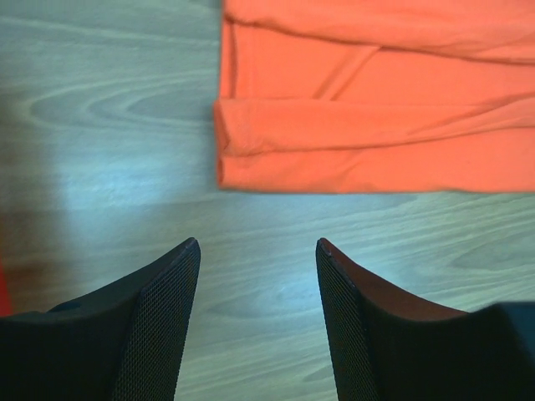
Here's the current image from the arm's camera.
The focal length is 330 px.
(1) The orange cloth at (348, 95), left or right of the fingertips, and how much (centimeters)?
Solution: Right: 6.9 cm.
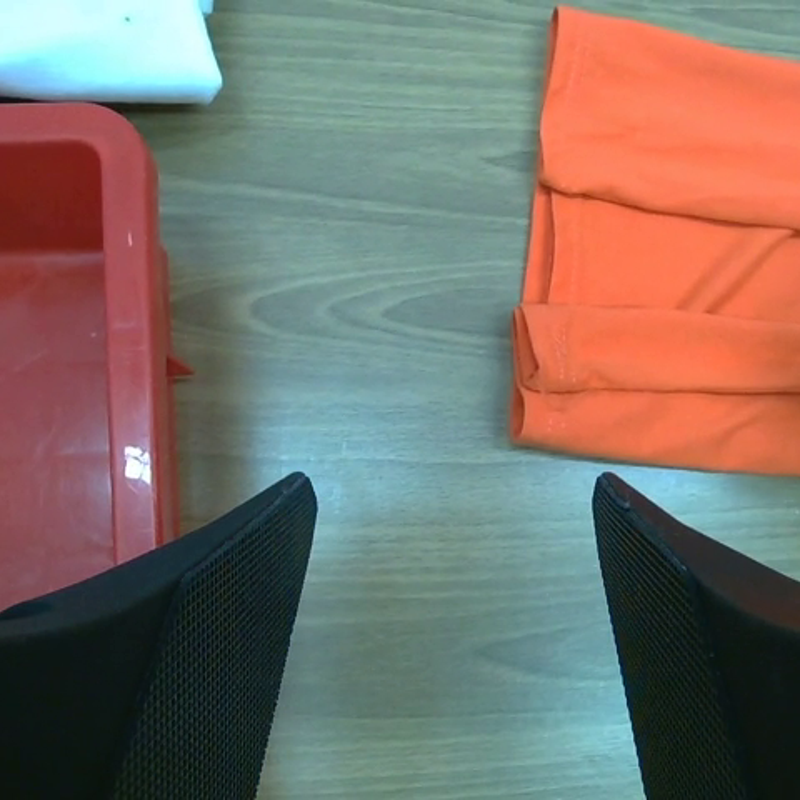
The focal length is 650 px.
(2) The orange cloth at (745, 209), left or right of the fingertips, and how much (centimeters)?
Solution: Right: 13.4 cm.
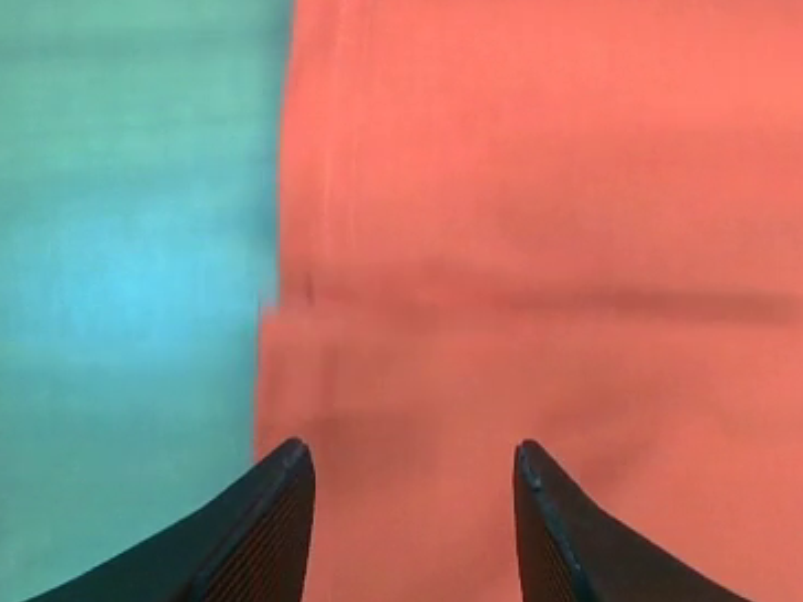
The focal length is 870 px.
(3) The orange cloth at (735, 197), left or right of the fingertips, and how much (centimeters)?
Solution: Right: 7.3 cm.
